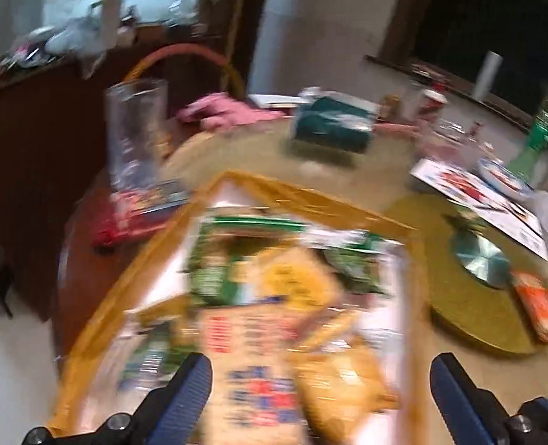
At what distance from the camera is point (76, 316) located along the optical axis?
0.857 feet

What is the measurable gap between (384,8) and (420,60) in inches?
14.13

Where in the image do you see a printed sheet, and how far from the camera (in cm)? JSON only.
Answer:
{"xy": [479, 201], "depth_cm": 54.0}

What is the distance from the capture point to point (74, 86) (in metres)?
0.905

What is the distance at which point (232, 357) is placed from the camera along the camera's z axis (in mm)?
181

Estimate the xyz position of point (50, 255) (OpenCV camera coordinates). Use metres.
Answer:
(-0.873, 0.084, 1.020)

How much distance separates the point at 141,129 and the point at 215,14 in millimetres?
1374

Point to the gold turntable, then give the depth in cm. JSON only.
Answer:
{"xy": [469, 315], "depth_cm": 30.7}

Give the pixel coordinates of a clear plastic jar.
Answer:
(134, 133)

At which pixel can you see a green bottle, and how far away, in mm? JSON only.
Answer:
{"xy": [539, 138], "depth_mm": 676}

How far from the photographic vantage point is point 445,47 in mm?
1350

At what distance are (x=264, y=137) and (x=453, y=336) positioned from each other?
0.486 meters

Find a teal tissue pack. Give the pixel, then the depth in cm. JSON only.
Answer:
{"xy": [333, 125], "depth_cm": 53.3}

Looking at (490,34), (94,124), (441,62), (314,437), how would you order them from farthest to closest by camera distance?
(441,62)
(490,34)
(94,124)
(314,437)

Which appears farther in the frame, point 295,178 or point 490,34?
point 490,34

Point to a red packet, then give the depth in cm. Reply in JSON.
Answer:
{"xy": [134, 216], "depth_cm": 34.0}

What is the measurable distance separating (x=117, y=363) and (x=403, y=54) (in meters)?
1.818

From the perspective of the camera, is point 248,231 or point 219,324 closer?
point 219,324

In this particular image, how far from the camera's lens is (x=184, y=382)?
0.298ft

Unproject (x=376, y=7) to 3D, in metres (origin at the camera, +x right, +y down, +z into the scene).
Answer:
(0.486, -1.201, 1.397)

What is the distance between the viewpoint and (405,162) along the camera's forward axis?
65.5 cm

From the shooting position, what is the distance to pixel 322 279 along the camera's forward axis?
0.814ft

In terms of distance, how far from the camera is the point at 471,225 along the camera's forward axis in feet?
1.393
